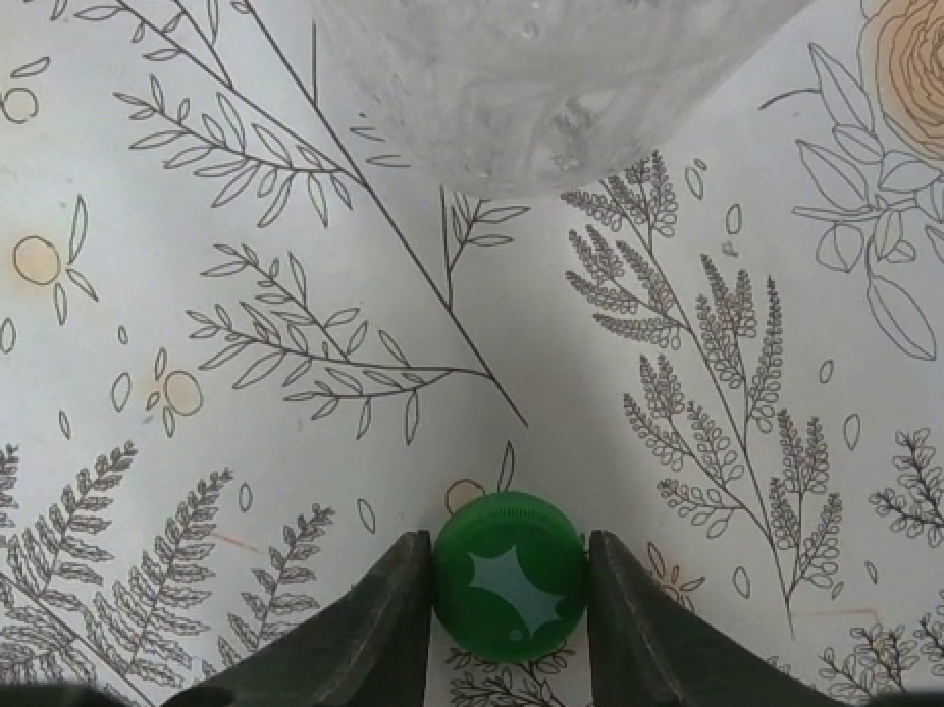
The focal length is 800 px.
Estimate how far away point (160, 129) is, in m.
0.140
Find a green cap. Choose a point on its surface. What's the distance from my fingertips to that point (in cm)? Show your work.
Where the fingertips would meet: at (511, 552), depth ≈ 14.9 cm
Green cap: at (510, 557), depth ≈ 13.9 cm
Ahead = object depth - fingertip depth = 13.9 - 14.9 = -1.0 cm
Right of the fingertips ≈ 0.0 cm
Down from the fingertips ≈ 0.0 cm
Distance = √(ahead² + right² + down²) = √((-1.0)² + 0.0² + 0.0²) = 1.0 cm
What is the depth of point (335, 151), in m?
0.143
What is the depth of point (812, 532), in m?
0.160
